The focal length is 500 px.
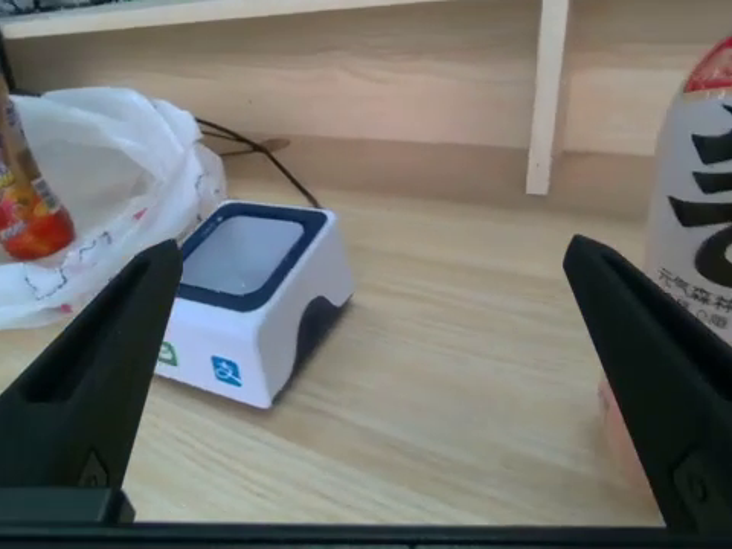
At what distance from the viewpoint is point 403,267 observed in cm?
38.2

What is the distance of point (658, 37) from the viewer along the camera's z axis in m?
0.41

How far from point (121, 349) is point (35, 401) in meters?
0.02

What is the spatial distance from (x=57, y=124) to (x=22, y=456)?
21.65 inches

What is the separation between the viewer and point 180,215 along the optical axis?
0.42 m

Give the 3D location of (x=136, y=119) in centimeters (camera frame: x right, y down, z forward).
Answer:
(-24.6, -16.6, 51.7)

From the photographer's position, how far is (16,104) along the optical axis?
46.3 centimetres

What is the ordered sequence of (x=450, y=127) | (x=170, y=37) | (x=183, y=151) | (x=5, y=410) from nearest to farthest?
(x=5, y=410)
(x=183, y=151)
(x=450, y=127)
(x=170, y=37)

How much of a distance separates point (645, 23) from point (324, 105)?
0.35 metres

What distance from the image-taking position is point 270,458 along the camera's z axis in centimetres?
25.5

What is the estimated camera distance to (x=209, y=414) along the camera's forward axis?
281 millimetres

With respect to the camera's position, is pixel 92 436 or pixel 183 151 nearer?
pixel 92 436

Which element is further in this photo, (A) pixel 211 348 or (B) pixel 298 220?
(B) pixel 298 220

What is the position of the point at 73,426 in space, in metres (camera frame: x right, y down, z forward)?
(-0.043, 0.022, 0.071)

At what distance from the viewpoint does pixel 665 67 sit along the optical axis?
42.6 centimetres

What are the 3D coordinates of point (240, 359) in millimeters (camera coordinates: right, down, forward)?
(-67, 45, 261)

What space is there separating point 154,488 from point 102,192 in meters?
0.41

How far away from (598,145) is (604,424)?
1.086 feet

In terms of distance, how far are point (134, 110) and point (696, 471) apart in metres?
0.56

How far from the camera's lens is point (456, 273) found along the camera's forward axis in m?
0.37

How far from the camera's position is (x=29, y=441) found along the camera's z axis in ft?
0.22

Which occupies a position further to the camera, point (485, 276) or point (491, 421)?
point (485, 276)

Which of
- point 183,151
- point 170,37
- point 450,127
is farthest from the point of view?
point 170,37
